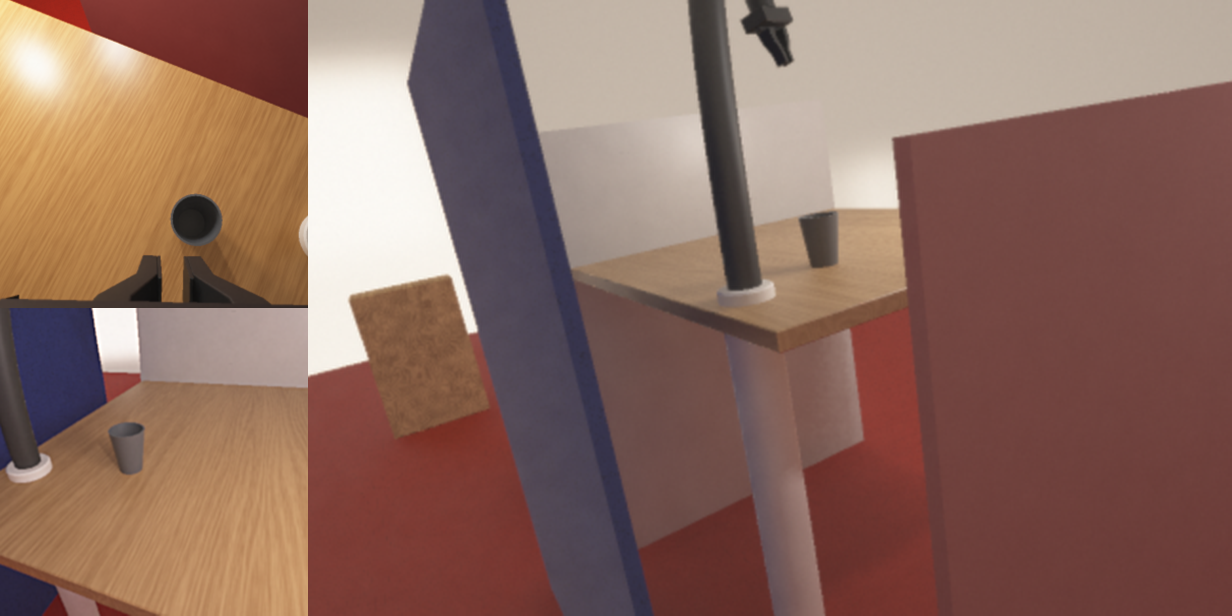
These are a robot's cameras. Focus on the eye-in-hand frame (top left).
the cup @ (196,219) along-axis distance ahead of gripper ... 350 millimeters
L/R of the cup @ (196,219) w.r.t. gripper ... right
